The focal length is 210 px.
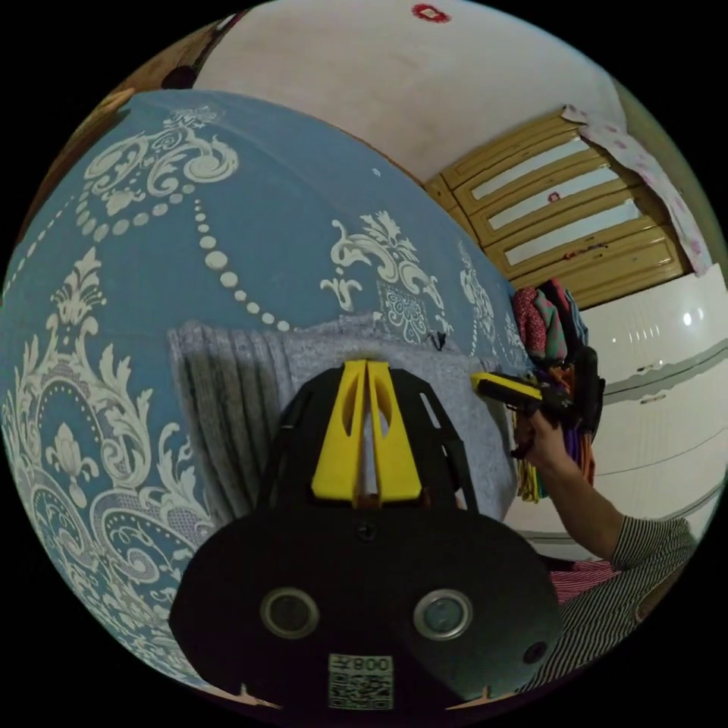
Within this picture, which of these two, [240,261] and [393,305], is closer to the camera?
[240,261]

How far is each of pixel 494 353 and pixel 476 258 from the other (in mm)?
453

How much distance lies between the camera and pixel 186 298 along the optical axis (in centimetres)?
14.4

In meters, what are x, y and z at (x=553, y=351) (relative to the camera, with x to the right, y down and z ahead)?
(1.059, -0.109, 0.937)

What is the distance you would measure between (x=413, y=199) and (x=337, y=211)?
36.6cm

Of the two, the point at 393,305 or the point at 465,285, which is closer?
the point at 393,305

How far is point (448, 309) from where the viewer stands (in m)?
0.458

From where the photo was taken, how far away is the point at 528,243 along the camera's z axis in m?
1.369

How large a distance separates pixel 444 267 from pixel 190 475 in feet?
2.049

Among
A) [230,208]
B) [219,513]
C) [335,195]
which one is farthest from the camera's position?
[335,195]

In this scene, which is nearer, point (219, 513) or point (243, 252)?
point (219, 513)

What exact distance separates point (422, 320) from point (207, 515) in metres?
0.400

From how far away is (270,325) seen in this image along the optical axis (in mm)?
195

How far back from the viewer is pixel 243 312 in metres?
0.179

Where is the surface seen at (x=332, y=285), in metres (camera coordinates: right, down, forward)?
(-0.044, -0.107, 0.255)

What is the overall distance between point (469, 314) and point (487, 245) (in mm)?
1777

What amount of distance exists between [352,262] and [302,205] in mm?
114

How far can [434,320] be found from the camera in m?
0.402

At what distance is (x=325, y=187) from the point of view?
0.904 feet

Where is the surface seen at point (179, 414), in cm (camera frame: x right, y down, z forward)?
(-15.2, 3.5, 12.9)

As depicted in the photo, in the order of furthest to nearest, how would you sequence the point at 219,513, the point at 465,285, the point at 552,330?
the point at 552,330
the point at 465,285
the point at 219,513

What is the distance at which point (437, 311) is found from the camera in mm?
419

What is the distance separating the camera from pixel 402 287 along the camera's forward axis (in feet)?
1.156
